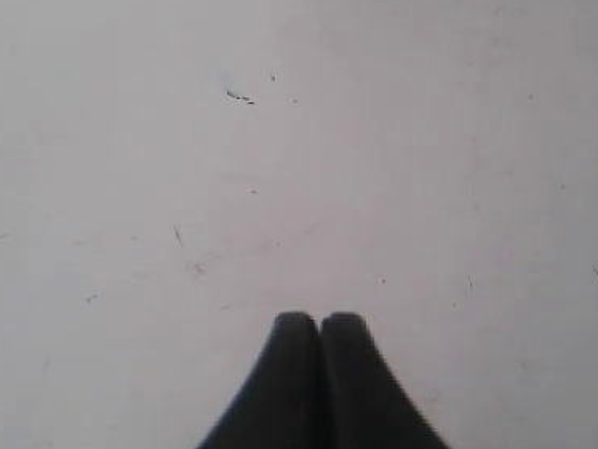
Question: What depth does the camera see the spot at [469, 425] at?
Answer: roughly 22 centimeters

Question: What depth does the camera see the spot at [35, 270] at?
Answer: roughly 27 centimeters

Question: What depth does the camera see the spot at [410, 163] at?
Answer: roughly 28 centimeters

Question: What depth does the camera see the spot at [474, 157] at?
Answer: roughly 28 centimeters

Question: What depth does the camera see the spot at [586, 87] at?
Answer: roughly 30 centimeters

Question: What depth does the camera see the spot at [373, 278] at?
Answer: roughly 25 centimeters

